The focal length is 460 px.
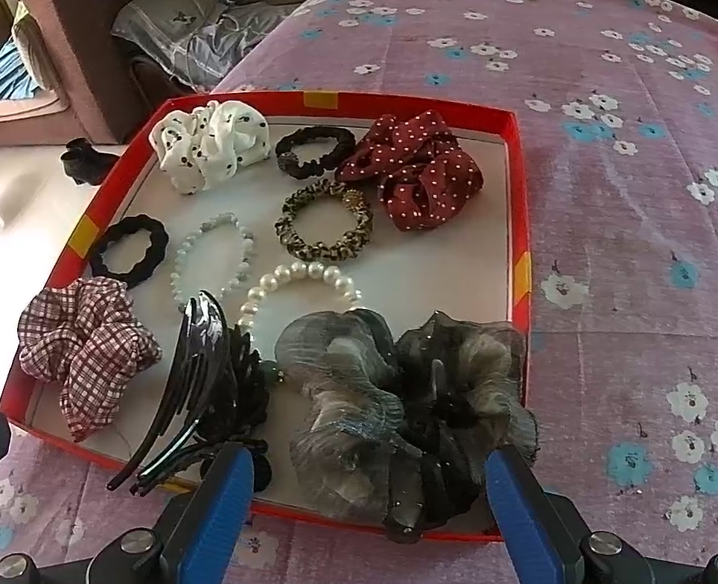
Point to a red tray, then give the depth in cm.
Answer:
(519, 205), 24.6 cm

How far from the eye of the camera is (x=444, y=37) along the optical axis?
404mm

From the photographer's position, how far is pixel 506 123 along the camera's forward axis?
286 mm

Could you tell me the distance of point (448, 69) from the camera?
0.37 metres

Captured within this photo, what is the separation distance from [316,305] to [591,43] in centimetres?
42.0

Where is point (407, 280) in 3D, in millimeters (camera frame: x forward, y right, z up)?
(240, 25, 6)

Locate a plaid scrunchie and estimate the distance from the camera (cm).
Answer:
[87, 347], 19.1 cm

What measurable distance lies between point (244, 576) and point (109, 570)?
13.1cm

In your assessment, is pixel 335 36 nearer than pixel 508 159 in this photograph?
No

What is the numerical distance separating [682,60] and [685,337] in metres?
0.39

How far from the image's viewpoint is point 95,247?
0.854ft

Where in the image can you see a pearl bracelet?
(303, 284)

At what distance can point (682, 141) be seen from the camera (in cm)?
30.2

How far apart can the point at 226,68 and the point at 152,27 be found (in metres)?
0.36

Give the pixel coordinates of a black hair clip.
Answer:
[199,392]

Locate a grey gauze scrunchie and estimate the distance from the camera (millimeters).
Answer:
(400, 407), 156 millimeters

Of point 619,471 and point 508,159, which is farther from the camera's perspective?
point 508,159

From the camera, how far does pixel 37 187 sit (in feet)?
5.46

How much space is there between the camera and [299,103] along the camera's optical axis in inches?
12.21

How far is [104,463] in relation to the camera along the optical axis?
0.18 metres

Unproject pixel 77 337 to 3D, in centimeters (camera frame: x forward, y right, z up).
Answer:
(20.3, -14.5, -2.1)
